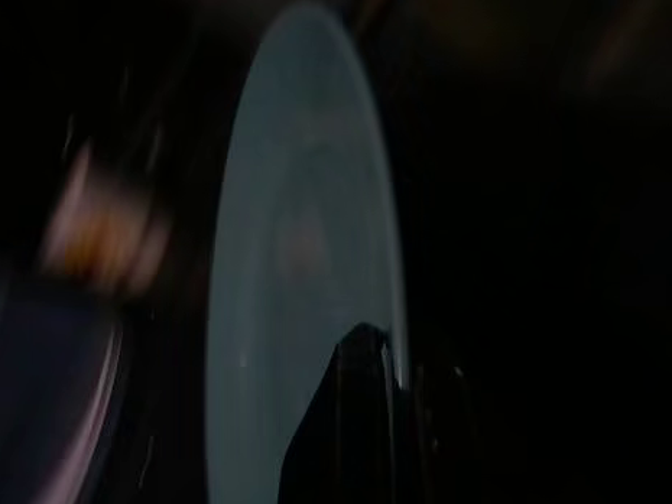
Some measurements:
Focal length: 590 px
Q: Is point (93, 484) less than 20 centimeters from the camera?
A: No
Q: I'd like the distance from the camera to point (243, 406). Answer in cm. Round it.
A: About 22 centimeters
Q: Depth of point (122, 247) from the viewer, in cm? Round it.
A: About 48 centimeters
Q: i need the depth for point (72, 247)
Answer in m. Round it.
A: About 0.46 meters
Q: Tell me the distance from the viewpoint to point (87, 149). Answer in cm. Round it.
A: About 53 centimeters
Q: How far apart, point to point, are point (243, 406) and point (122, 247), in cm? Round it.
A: About 30 centimeters
